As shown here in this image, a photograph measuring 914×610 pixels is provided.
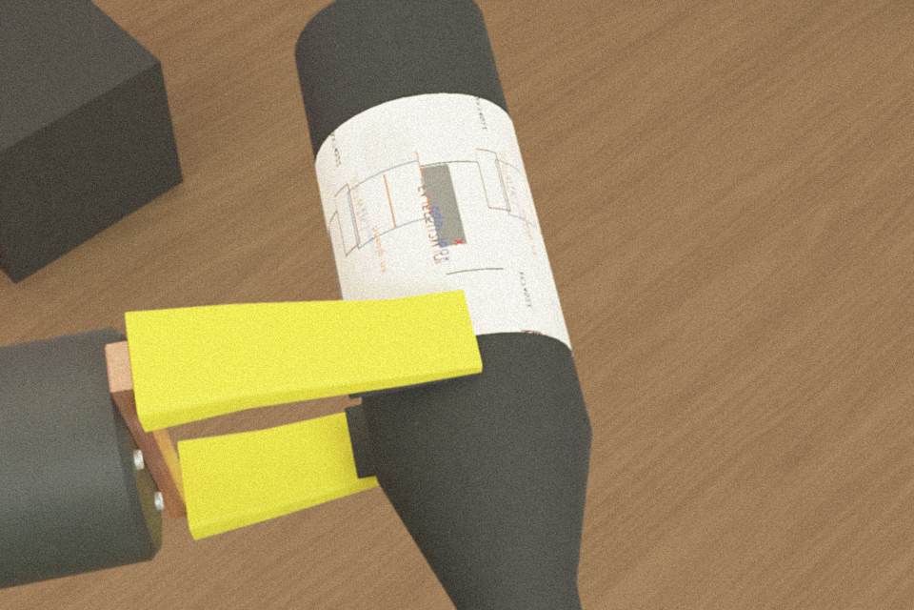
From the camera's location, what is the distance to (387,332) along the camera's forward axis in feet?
1.23

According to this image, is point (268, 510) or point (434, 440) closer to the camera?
point (434, 440)

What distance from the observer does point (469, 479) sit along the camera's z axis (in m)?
0.38

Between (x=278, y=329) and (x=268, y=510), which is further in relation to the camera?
(x=268, y=510)

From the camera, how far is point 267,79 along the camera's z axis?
7.096 ft

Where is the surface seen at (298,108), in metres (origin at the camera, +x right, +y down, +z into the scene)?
(-0.227, -0.281, 2.128)

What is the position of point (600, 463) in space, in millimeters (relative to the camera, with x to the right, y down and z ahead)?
(171, 189, 1774)

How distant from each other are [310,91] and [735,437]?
4.693 ft

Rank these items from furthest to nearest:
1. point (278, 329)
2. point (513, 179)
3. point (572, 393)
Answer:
point (513, 179), point (572, 393), point (278, 329)

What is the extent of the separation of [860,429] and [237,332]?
1.55 metres

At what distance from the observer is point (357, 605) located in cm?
165.5

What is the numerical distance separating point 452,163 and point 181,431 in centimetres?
143.4

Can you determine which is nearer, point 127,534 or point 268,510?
point 127,534

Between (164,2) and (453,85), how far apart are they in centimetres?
193.3

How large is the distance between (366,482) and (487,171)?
0.324ft

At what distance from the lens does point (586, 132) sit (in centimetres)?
210.8

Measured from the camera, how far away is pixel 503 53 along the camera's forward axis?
86.80 inches

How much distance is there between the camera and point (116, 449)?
37.1 cm

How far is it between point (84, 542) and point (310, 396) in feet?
0.23

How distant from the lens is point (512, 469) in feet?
1.23

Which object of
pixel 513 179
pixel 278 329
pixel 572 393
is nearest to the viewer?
pixel 278 329

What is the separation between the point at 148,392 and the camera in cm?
35.4

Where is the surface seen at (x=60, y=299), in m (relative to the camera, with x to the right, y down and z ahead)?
(-0.509, -0.007, 1.910)
